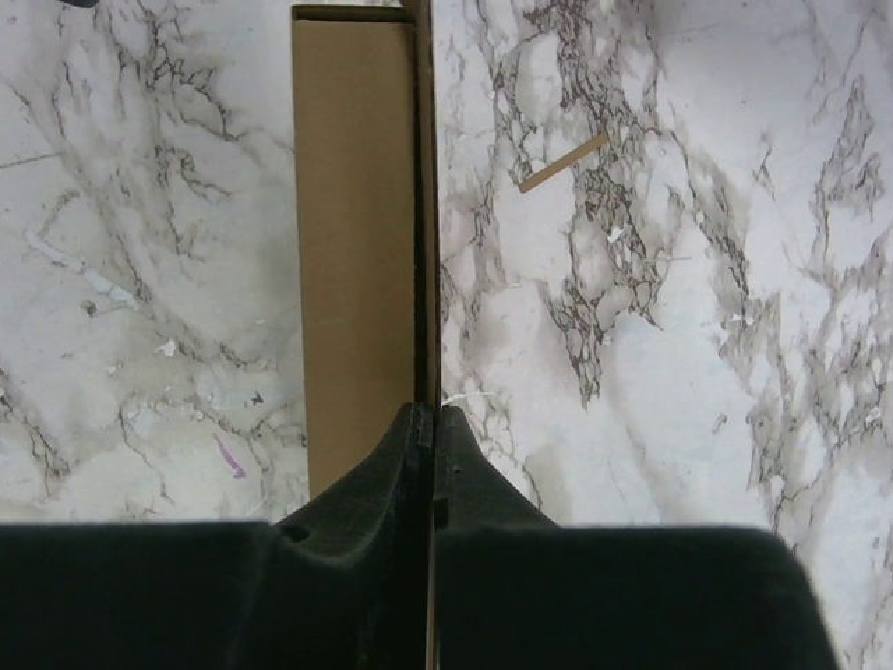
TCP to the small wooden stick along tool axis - 180mm
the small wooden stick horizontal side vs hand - right
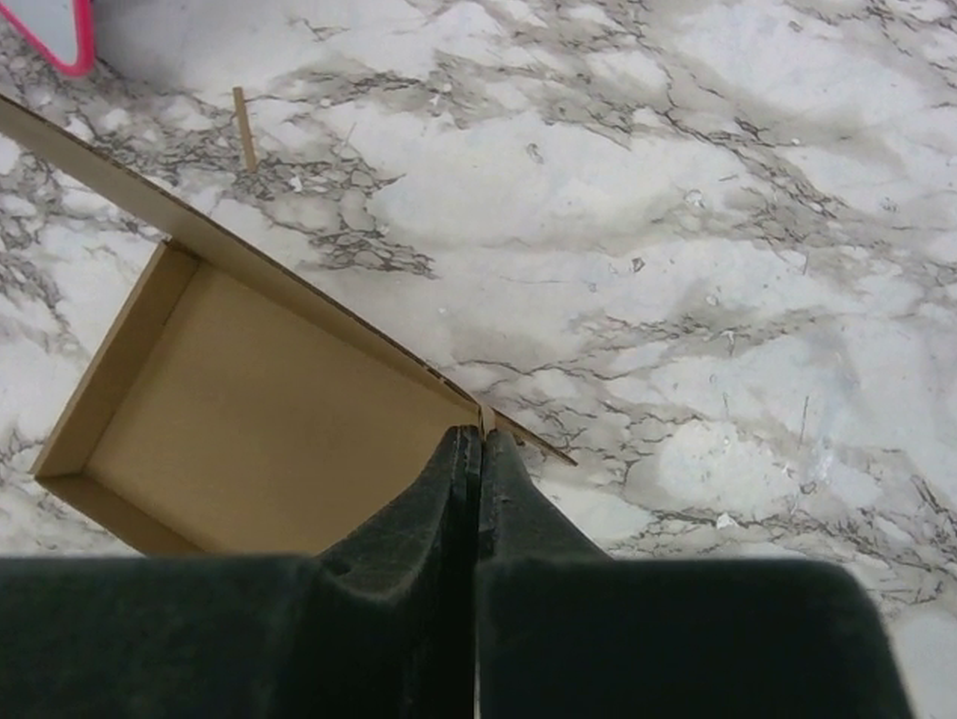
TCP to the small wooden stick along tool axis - 258mm
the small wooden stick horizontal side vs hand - left
